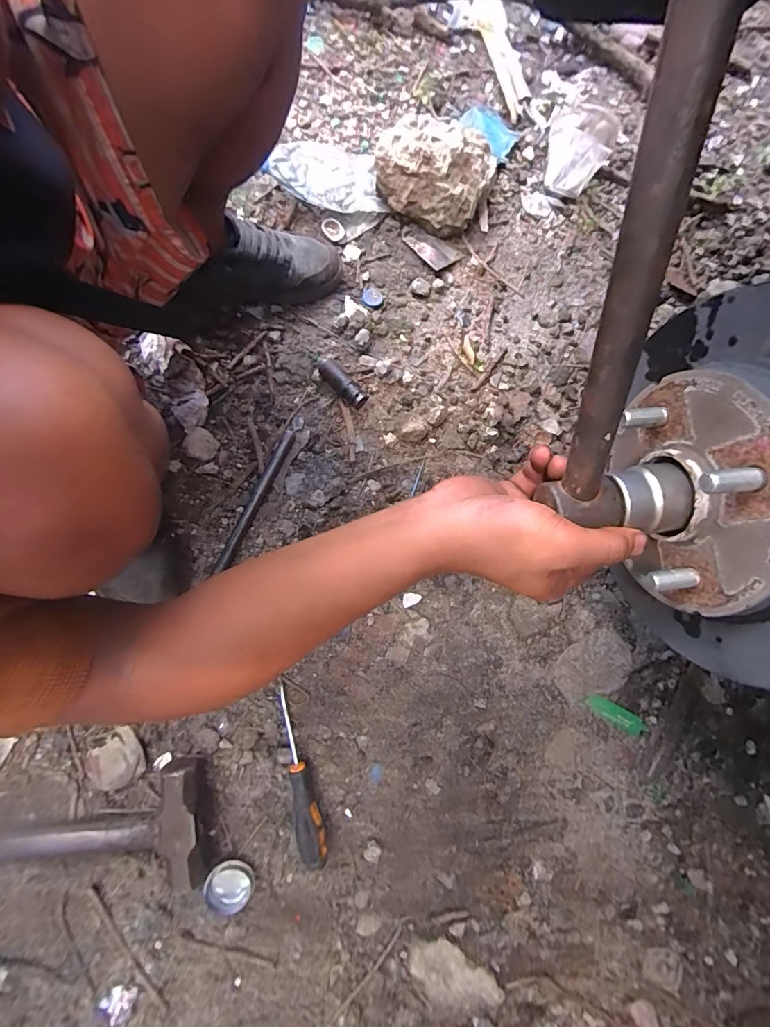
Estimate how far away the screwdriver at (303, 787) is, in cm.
50.4
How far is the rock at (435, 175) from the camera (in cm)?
64.4
